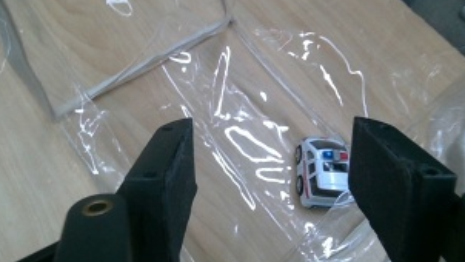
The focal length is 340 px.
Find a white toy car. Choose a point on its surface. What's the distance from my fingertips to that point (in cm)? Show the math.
Where the fingertips would meet: at (270, 144), depth ≈ 11.2 cm
White toy car: at (321, 153), depth ≈ 26.5 cm
Forward = object depth - fingertip depth = 26.5 - 11.2 = 15.3 cm
Right of the fingertips ≈ 5.2 cm
Down from the fingertips ≈ 1.8 cm
Distance = √(forward² + right² + down²) = √(15.3² + 5.2² + 1.8²) = 16.3 cm
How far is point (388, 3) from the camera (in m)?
0.419
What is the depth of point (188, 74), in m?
0.324
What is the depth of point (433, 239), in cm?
7.1
